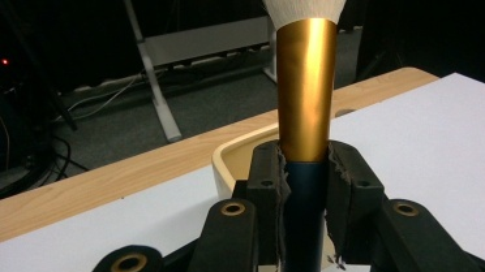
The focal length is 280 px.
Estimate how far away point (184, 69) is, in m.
2.02
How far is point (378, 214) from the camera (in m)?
0.07
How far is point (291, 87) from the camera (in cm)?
8.7
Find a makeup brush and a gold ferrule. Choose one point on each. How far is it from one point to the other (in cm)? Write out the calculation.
Makeup brush: pixel (304, 18), depth ≈ 8.3 cm
Gold ferrule: pixel (305, 38), depth ≈ 8.2 cm
Gap in the image plane ≈ 0.6 cm
Depth gap = 8.3 - 8.2 = 0.1 cm
Distance = √(gap in the image plane² + depth gap²) = √(0.6² + 0.1²) = 0.6 cm
